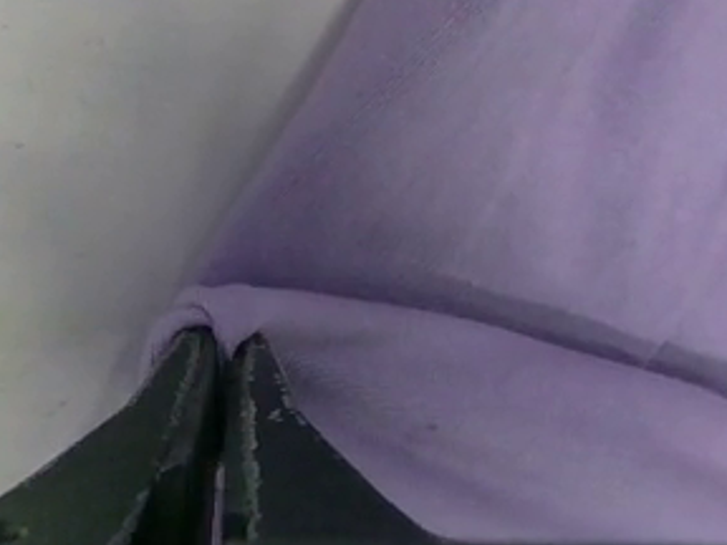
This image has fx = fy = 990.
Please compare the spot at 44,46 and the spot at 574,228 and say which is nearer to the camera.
The spot at 44,46.

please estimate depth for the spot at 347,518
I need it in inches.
3.2 inches.

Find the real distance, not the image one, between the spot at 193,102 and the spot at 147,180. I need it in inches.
0.6 inches.

